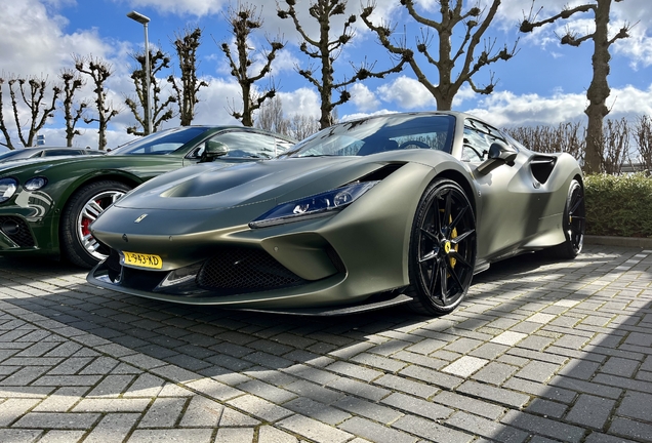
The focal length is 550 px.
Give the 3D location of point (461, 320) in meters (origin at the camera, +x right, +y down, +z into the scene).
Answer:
(0.80, 0.58, 3.21)

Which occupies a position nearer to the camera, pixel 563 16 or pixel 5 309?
pixel 5 309

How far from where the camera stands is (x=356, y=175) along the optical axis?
9.42 ft

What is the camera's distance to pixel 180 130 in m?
6.01

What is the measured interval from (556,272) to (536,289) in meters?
0.88

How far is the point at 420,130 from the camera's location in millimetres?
3857

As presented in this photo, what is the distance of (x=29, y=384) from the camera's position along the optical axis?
7.64 ft

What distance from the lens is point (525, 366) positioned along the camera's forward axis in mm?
2453

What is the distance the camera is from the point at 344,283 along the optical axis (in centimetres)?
264

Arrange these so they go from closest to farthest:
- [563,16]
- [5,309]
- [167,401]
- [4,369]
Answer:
[167,401]
[4,369]
[5,309]
[563,16]

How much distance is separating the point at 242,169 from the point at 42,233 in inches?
88.3

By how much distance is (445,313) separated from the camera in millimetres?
3240

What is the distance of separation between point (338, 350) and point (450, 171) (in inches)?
52.8

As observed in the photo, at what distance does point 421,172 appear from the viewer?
10.0ft

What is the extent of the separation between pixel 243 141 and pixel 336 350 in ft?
12.2

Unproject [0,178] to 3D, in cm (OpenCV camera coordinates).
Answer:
(-279, -36, 468)

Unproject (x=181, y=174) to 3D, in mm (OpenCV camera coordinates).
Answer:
(-1003, -325, 3803)

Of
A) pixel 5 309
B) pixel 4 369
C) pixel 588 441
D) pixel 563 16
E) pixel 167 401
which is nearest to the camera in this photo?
pixel 588 441

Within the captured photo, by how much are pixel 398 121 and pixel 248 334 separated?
196 cm

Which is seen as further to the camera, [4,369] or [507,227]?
[507,227]

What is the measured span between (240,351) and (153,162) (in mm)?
3176

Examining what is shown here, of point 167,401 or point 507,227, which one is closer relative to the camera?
point 167,401

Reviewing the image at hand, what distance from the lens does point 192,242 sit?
2.70 meters
